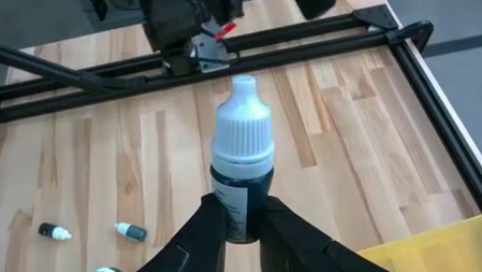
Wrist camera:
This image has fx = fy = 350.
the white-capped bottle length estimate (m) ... 0.048
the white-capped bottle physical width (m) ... 0.016
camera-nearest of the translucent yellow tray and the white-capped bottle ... white-capped bottle
